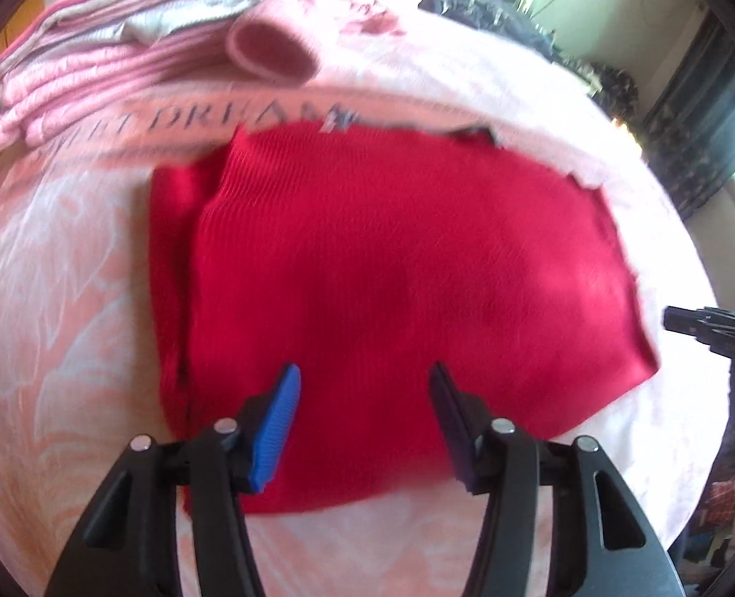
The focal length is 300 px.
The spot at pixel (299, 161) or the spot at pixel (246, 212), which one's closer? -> The spot at pixel (246, 212).
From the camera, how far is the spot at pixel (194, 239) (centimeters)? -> 15 cm.
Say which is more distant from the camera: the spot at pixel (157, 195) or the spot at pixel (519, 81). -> The spot at pixel (519, 81).
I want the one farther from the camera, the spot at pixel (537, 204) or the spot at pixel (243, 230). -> The spot at pixel (537, 204).
